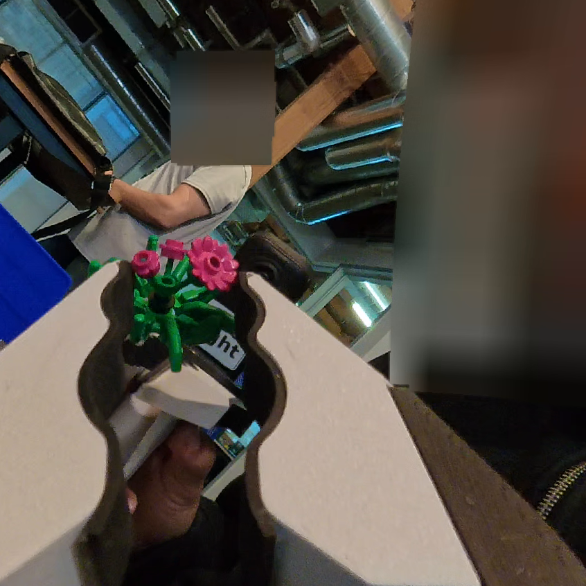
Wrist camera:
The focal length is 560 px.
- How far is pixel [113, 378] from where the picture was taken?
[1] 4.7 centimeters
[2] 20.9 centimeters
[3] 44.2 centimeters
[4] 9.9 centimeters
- [4] 9.9 centimeters
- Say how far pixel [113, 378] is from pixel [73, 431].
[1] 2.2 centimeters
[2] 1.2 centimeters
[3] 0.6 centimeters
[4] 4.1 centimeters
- [1] 2.2 centimeters
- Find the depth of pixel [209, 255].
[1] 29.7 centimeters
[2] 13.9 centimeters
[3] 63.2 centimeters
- [2] 13.9 centimeters
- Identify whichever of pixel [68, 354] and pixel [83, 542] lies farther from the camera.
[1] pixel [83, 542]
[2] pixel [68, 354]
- [2] pixel [68, 354]
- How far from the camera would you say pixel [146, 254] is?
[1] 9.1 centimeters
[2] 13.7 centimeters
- [2] 13.7 centimeters
